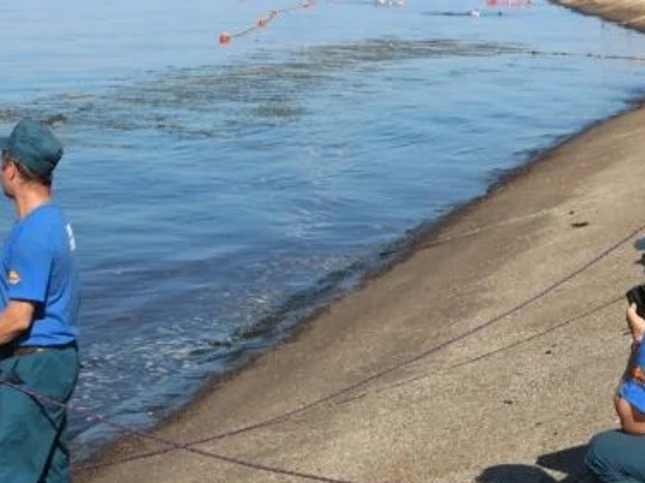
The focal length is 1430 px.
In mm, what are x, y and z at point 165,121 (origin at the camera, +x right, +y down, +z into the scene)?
(-3101, -2398, 28638)

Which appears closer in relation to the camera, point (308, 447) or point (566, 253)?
point (308, 447)

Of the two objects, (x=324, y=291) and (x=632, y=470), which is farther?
(x=324, y=291)

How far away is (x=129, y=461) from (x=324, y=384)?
159 cm

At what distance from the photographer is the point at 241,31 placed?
198 feet

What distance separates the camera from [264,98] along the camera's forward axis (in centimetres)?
3307

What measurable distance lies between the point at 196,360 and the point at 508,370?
347 centimetres

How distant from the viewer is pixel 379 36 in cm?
5778

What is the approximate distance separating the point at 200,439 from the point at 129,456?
0.45 meters

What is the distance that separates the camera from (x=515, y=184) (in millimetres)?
19264

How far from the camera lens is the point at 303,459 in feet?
26.0

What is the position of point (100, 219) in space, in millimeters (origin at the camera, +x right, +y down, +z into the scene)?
(-2744, -281, 17969)

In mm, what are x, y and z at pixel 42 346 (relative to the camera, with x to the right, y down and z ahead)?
(-1176, 440, 6126)

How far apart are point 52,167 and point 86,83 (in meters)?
31.0

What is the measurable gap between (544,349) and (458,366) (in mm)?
577

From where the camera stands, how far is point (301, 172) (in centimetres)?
2179

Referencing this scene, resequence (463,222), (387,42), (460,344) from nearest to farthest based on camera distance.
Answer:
1. (460,344)
2. (463,222)
3. (387,42)

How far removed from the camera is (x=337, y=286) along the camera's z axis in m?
14.1

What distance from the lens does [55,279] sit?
6091mm

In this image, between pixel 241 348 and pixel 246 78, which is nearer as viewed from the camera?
pixel 241 348

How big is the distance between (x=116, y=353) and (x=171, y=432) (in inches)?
92.1

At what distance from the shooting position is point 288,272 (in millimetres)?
14819

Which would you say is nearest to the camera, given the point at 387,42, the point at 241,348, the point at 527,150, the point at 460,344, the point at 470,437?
the point at 470,437
